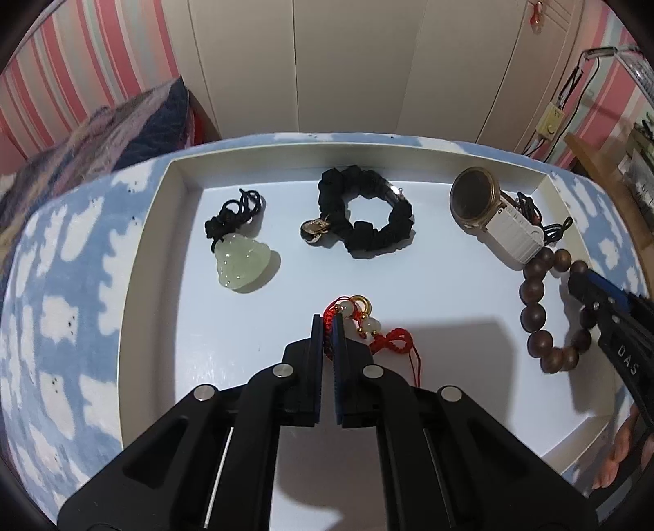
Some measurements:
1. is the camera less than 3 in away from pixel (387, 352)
No
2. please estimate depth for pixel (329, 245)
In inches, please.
About 6.0 in
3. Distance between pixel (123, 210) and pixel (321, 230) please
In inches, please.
About 6.8 in
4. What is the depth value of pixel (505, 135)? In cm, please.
About 87.4 cm
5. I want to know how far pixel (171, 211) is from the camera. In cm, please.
About 14.4 cm
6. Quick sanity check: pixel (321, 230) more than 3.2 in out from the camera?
Yes
